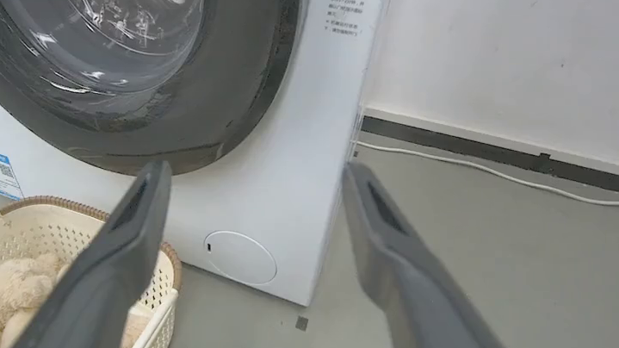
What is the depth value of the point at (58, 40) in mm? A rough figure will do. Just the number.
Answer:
493
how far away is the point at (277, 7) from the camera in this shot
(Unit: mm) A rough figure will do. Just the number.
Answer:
327
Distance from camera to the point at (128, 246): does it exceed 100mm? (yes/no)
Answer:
no
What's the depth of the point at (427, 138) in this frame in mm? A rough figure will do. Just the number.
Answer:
1031
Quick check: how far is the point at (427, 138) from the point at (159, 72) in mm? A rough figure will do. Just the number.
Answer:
716
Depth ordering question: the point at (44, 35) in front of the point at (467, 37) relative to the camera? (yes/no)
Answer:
yes
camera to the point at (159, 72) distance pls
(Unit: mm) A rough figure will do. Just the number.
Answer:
469
